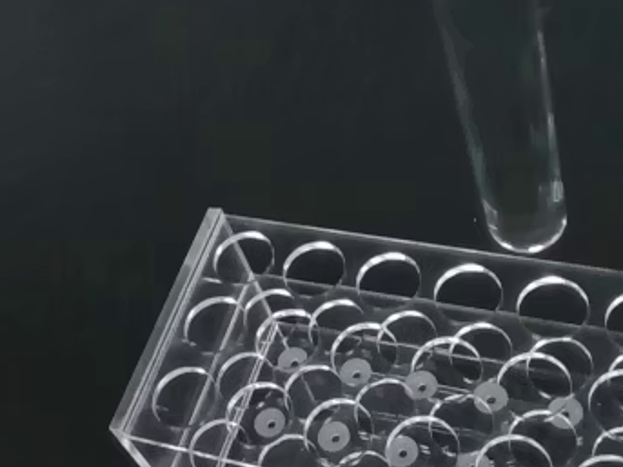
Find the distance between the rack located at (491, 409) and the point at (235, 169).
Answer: 6.2 inches
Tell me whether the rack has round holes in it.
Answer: Yes, the rack has rows of round holes.
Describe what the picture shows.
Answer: A see-through rack with rows of circular holes sits in the lower part of the view against a dark background, with the rounded end of a clear tube near the upper right.
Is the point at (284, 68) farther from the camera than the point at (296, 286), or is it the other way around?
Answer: the point at (284, 68)
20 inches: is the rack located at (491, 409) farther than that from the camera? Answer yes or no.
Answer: no
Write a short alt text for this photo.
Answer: A clear test tube above a transparent rack on a dark surface.
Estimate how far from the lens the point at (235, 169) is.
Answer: 18.2 inches
